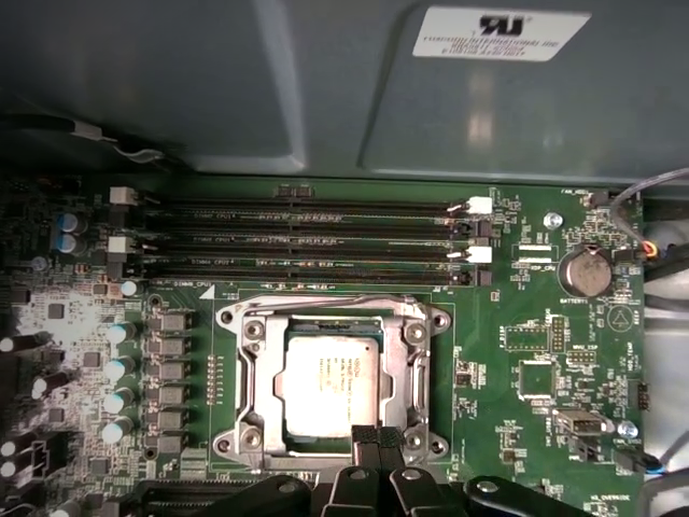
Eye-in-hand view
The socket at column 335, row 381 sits 18.0 cm from the camera.
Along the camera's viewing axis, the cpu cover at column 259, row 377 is 18.1 cm out.
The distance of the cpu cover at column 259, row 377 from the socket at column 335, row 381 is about 3.2 cm.
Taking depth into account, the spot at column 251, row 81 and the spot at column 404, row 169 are 8.7 cm apart.
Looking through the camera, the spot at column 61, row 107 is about 13.1 cm away.
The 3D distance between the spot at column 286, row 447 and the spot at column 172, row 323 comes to 7.2 cm.
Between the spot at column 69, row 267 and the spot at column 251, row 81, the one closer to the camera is the spot at column 251, row 81.
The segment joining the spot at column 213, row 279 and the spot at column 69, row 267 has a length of 6.4 cm.
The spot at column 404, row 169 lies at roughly 18.2 cm from the camera.
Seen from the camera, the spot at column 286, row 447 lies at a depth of 18.3 cm.
